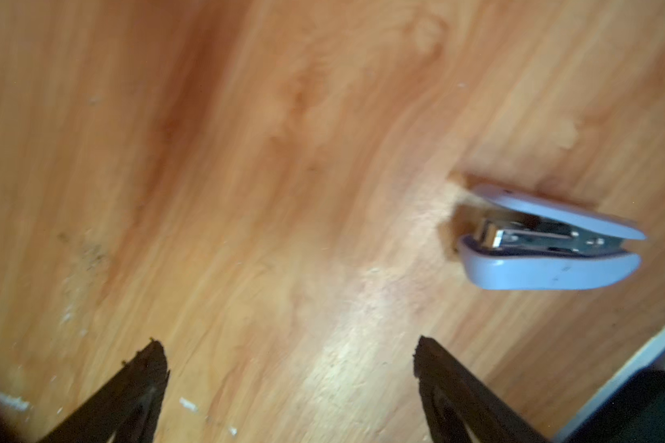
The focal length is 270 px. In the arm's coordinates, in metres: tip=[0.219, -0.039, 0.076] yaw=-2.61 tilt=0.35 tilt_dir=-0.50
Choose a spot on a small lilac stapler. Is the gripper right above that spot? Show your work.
Small lilac stapler: at (548, 245)
Going straight down, the gripper lands at: (309, 276)
Error right in the image ≈ 0.100 m
Error up in the image ≈ 0.028 m
Image right, in the arm's axes = (cos(yaw), sin(yaw)) = (cos(-2.61), sin(-2.61)) = (-0.862, -0.507)
Image up, in the arm's axes = (-sin(yaw), cos(yaw)) = (0.507, -0.862)
Move = error right · image right + error up · image up = 0.100 · (-0.862, -0.507) + 0.028 · (0.507, -0.862) = (-0.072, -0.075) m
Goal = tip + move = (0.219, -0.039) + (-0.072, -0.075) = (0.147, -0.114) m
Length of the move = √((-0.072)² + (-0.075)²) = 0.104 m
Lined up (within 0.02 m)? 0.104 ≥ 0.02, so no
